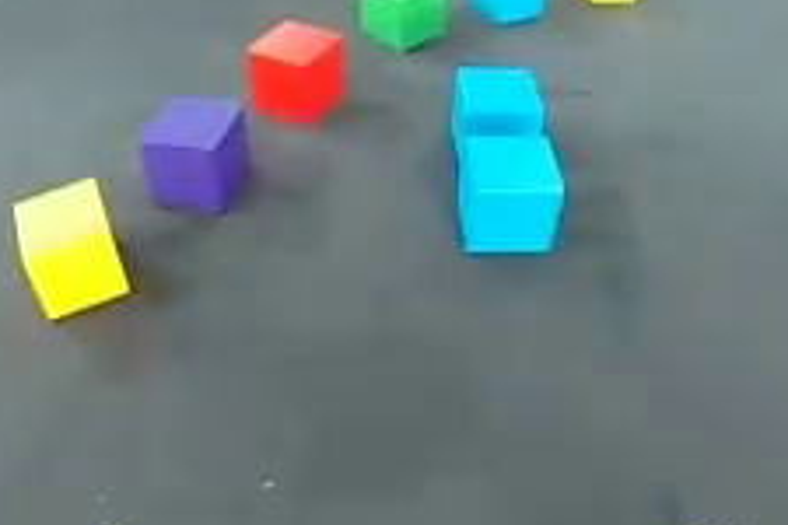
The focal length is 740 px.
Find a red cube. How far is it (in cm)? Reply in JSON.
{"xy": [295, 64], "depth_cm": 28.1}
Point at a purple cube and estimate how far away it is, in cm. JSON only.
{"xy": [194, 141], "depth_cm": 24.4}
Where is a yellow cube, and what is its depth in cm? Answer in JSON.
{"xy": [71, 257], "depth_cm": 21.2}
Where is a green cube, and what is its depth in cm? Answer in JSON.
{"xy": [404, 5], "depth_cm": 32.9}
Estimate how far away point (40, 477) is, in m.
0.19
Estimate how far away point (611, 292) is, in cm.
24.8
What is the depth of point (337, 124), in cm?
30.4
